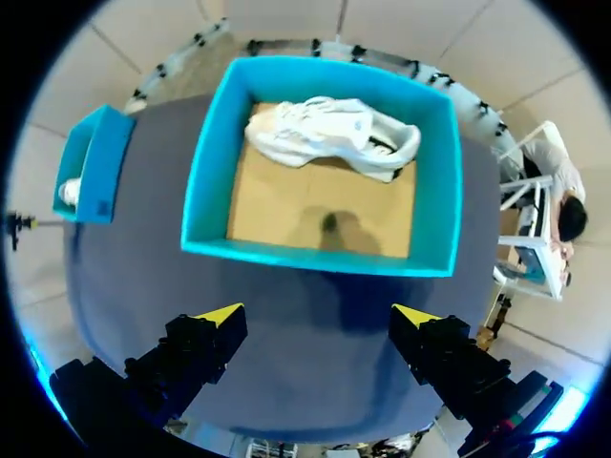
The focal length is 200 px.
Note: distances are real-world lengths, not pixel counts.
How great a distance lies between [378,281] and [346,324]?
0.108m

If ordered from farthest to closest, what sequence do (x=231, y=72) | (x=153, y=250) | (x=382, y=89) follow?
1. (x=153, y=250)
2. (x=382, y=89)
3. (x=231, y=72)

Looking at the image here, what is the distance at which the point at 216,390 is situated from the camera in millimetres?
359

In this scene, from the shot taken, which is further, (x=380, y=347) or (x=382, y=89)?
(x=380, y=347)

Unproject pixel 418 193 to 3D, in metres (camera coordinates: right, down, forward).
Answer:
(0.195, -0.081, 0.353)

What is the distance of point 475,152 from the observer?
0.382m

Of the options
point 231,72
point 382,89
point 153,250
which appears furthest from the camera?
point 153,250

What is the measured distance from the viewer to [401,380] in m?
0.386

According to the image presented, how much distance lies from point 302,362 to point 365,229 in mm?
308

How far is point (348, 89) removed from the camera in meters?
0.281

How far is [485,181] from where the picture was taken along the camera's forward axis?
15.14 inches

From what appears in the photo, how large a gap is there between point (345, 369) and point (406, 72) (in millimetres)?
1951

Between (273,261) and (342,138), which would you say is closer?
(273,261)

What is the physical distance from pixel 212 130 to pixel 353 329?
43.2 cm

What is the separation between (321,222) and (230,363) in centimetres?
37.8

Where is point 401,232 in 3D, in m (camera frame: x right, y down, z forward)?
(0.161, -0.005, 0.368)

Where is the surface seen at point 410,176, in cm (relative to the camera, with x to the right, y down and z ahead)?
(18.7, -12.0, 36.7)

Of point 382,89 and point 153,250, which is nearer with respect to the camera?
point 382,89

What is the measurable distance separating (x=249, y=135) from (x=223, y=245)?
7.33 inches

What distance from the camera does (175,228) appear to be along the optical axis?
349 mm

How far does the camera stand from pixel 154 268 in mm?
347

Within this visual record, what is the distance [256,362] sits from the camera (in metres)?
0.363

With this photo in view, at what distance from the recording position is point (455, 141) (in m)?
0.232
